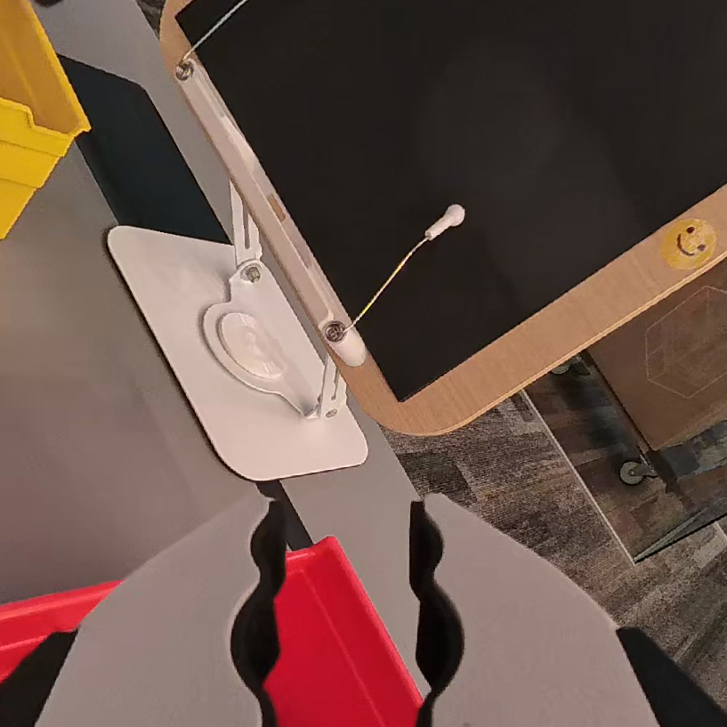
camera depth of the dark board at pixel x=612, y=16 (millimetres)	430
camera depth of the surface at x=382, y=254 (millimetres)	430
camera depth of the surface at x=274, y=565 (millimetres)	115
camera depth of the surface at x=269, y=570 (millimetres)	111
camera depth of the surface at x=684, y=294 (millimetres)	2944
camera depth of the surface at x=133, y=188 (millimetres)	631
